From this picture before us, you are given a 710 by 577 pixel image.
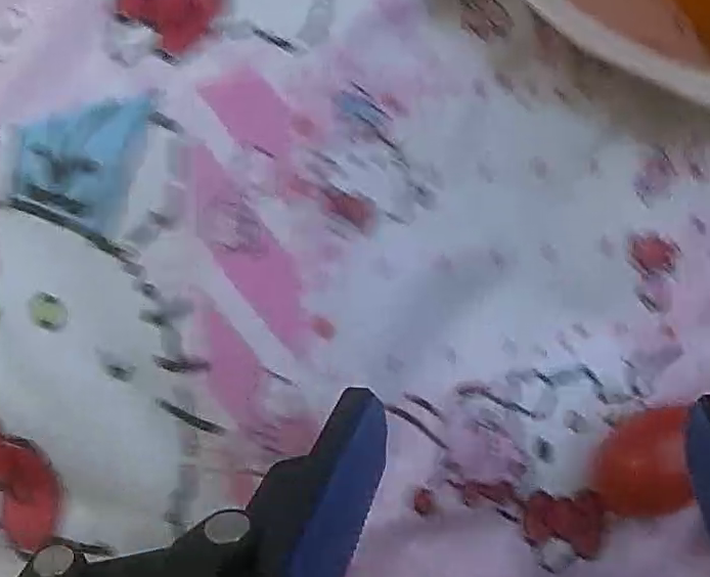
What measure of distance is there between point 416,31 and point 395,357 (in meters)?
0.089

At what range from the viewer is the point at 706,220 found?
0.160 m

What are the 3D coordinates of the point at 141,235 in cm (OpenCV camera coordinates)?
(-5.7, -1.3, 16.1)

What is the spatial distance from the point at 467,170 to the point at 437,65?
0.101ft

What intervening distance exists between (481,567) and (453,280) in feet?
0.248

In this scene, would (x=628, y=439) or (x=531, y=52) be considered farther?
(x=531, y=52)

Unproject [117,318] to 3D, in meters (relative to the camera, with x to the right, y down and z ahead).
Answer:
(-0.065, 0.009, 0.161)

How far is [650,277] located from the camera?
0.522 feet

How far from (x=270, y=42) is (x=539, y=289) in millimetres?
101

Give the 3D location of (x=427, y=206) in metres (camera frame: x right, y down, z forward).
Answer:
(0.018, -0.021, 0.162)

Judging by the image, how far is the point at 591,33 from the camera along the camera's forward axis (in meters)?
0.145

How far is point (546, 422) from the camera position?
156 millimetres

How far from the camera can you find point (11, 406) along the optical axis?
0.163m

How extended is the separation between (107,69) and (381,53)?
83 mm

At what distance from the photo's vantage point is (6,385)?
6.41 inches

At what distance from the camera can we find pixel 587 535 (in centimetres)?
15.0

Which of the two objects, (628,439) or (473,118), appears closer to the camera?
(628,439)

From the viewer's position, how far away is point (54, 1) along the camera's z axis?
17.5 cm

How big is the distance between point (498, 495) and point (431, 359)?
1.55 inches

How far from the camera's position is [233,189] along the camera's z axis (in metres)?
0.161

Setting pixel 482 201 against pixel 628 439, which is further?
pixel 482 201
